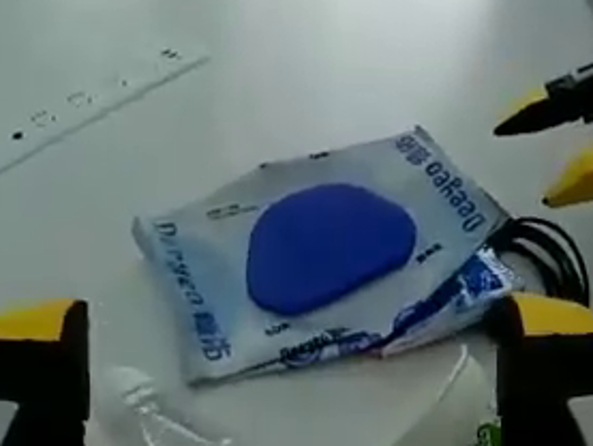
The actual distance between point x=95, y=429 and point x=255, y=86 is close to 34.4 cm.
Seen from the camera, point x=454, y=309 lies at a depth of 24.4 cm.
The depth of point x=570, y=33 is 84.9 cm.
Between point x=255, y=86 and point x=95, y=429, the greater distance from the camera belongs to point x=255, y=86.
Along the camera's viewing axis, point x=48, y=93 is 36.0 cm out.
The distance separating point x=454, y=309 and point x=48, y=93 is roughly 37.5 cm.
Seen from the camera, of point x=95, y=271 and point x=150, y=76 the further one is point x=150, y=76.
